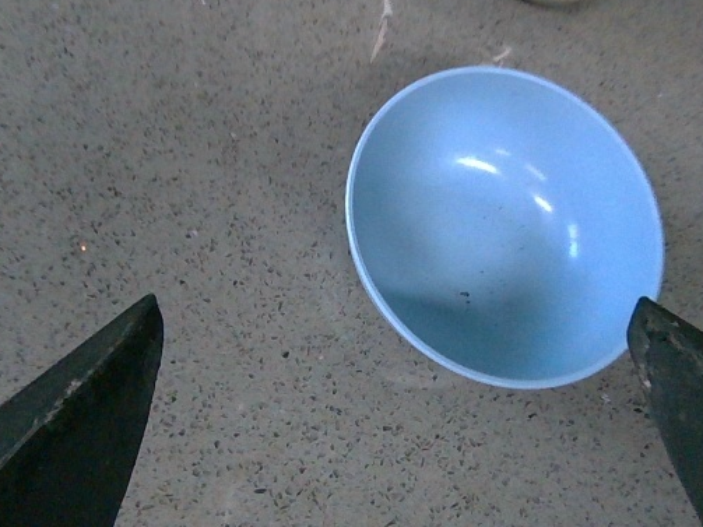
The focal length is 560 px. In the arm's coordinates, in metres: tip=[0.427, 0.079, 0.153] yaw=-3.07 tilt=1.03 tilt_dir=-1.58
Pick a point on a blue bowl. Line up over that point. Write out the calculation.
Blue bowl: pixel (503, 222)
Where the gripper would land: (301, 419)
Offset right in the image: about 0.096 m
Offset up in the image: about 0.093 m
Image right, in the arm's axes = (cos(yaw), sin(yaw)) = (cos(-3.07), sin(-3.07)) = (-0.997, -0.072)
Image up, in the arm's axes = (-sin(yaw), cos(yaw)) = (0.072, -0.997)
Move = offset right * image right + offset up * image up = 0.096 * (-0.997, -0.072) + 0.093 * (0.072, -0.997) = (-0.089, -0.100) m
Goal = tip + move = (0.427, 0.079) + (-0.089, -0.100) = (0.338, -0.021) m
Length of the move = sqrt((-0.089)^2 + (-0.100)^2) = 0.134 m
Lined up before the move (within 0.02 m)? 0.134 >= 0.02, so no
